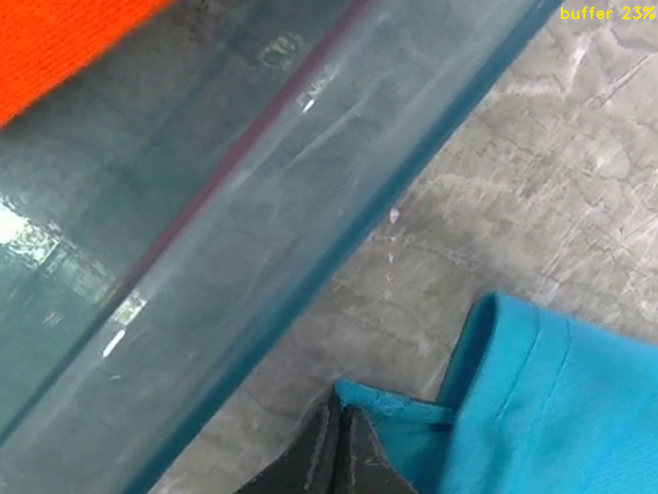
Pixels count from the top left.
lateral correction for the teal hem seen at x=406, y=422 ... right
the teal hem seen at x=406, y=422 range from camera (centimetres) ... 15.5
